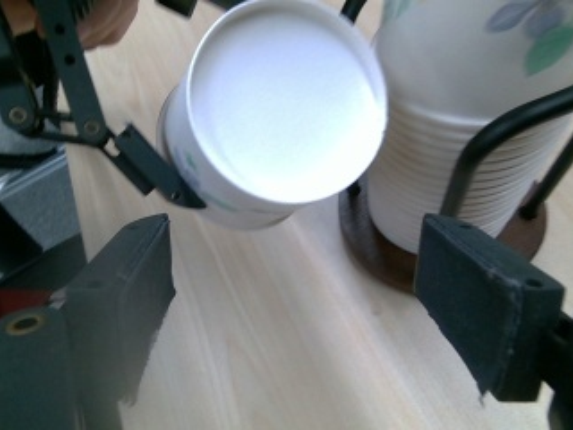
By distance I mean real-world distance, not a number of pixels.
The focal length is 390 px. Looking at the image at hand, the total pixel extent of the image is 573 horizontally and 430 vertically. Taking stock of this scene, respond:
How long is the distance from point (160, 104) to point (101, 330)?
11.52 inches

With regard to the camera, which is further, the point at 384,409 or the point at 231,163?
the point at 384,409

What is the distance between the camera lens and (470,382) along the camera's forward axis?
0.187 meters

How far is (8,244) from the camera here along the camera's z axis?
18.37 inches

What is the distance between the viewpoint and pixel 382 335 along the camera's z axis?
0.204 m

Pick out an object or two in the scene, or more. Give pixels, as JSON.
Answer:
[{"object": "wire holder", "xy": [509, 126]}]

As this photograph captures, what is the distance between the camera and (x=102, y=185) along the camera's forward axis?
289 mm

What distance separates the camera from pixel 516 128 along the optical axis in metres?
0.104

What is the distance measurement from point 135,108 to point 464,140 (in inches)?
10.99

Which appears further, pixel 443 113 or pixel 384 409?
pixel 384 409

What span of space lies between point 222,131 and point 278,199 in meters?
0.023

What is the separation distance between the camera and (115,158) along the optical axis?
13.6 centimetres

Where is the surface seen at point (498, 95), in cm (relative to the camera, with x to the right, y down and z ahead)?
(6.1, -3.5, 11.6)

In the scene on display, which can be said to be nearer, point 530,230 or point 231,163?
point 231,163

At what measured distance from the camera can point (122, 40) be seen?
37.7cm

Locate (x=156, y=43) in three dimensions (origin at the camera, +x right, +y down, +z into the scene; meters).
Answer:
(-0.124, -0.164, 0.363)

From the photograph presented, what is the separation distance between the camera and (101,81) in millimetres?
353
